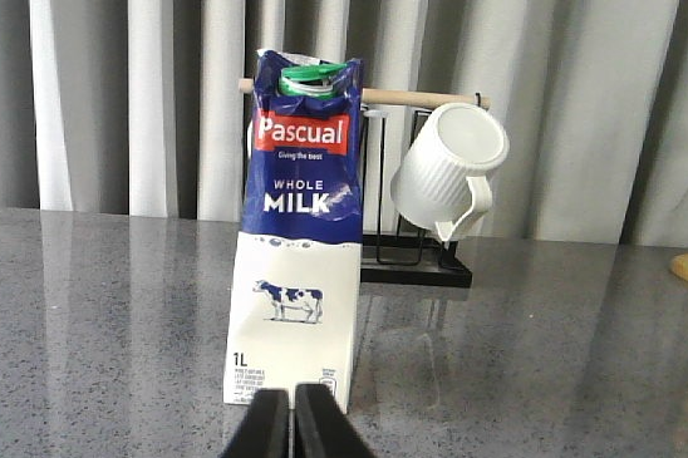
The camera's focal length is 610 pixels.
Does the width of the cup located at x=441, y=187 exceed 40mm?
Yes.

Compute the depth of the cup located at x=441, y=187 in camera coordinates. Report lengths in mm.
Around 544mm.

